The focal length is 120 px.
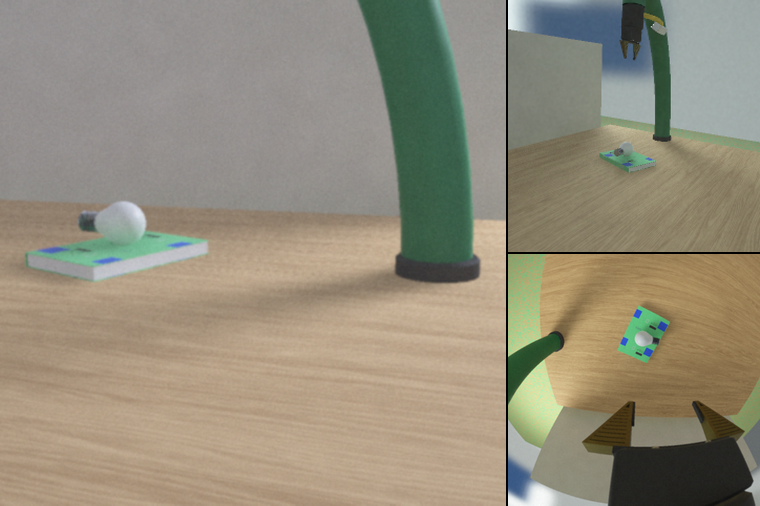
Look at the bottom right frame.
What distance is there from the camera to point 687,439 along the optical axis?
0.61m

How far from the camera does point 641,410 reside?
626mm

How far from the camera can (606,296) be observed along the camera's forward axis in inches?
13.73

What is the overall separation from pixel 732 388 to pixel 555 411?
104.01 inches

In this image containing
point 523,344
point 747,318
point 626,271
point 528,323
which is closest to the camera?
point 626,271

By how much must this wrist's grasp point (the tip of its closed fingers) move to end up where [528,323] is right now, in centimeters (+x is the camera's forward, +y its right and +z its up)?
(100.2, -156.0, 82.6)

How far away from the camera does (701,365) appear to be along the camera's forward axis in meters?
0.48

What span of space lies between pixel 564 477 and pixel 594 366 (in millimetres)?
533

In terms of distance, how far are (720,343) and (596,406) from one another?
0.69 m

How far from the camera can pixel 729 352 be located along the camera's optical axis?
43.9 centimetres

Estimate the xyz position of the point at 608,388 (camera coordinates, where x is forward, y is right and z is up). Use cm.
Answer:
(55.2, -11.9, -3.8)

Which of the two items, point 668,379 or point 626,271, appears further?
point 668,379

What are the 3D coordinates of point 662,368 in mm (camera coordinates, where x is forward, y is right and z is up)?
(496, 120, 48)

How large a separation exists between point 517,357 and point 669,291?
49.9cm

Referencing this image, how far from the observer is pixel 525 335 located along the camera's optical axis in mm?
1208

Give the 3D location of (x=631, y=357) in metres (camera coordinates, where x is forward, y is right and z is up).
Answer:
(0.472, -0.010, 0.091)

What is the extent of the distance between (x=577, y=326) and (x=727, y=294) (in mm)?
639

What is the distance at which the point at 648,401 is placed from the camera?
1.944 ft

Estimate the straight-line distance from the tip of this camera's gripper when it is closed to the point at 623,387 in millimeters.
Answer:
439

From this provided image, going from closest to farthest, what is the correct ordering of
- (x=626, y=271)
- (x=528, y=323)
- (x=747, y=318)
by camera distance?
1. (x=626, y=271)
2. (x=747, y=318)
3. (x=528, y=323)

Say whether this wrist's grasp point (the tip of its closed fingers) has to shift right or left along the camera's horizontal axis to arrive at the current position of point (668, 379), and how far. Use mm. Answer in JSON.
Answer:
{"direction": "right", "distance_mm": 122}

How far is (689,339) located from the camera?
0.42 meters

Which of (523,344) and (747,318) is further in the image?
(523,344)

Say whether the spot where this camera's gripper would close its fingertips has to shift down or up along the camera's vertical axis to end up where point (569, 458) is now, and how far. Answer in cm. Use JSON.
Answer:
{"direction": "down", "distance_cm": 35.4}

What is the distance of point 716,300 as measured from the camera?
1.066 feet

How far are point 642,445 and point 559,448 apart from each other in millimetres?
440
